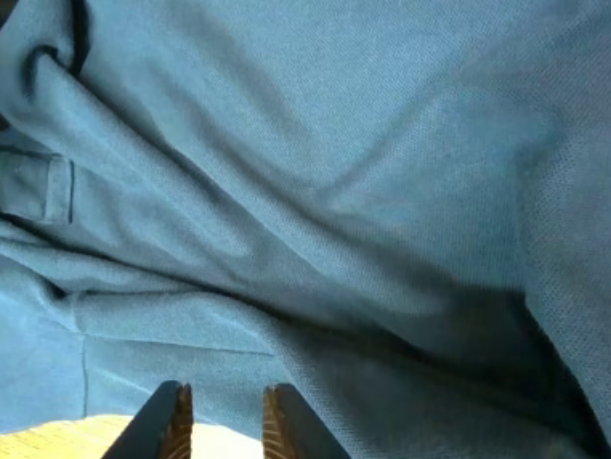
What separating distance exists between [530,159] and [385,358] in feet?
0.280

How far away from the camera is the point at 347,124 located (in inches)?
7.99

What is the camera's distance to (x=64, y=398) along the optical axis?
265mm

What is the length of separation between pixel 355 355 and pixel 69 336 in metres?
0.142

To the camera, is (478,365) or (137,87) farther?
(137,87)

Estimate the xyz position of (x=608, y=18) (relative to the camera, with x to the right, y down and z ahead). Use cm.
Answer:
(9.2, -6.5, 17.4)

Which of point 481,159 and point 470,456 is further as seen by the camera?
point 481,159

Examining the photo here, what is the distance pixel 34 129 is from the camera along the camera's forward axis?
233mm

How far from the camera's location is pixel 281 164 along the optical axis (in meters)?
0.213

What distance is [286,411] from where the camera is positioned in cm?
8.1

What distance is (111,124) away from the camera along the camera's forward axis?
0.227m

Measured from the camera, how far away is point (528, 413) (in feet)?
0.611

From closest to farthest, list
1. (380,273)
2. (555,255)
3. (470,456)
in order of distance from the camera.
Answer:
1. (470,456)
2. (555,255)
3. (380,273)

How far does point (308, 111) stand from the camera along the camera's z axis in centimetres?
20.6

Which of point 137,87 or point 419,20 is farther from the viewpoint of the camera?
point 137,87

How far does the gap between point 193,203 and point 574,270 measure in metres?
0.145

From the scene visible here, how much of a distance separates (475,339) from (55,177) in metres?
0.205

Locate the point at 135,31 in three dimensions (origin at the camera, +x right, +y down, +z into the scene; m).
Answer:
(-0.076, -0.090, 0.224)

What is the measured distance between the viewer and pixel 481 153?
0.191 metres

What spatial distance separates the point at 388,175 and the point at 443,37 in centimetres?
5.1

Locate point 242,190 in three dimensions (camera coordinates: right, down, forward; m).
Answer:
(-0.027, -0.017, 0.218)

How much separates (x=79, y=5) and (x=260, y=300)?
16.2 centimetres

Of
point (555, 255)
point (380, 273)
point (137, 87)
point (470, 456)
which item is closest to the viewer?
point (470, 456)
